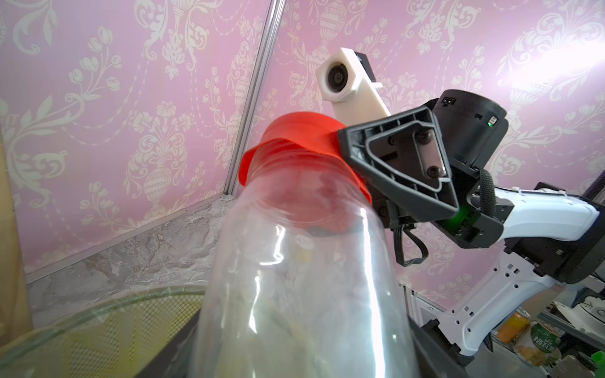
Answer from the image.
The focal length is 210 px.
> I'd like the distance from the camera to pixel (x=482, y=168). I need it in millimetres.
It's roughly 213 mm from the lens.
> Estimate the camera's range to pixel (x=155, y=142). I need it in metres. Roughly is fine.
Depth: 0.53 m.
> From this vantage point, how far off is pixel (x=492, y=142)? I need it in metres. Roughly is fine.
Its depth is about 0.20 m.
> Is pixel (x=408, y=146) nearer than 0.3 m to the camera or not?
yes
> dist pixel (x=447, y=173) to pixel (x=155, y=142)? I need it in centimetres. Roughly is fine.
Roughly 62 cm.
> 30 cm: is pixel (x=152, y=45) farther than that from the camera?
yes
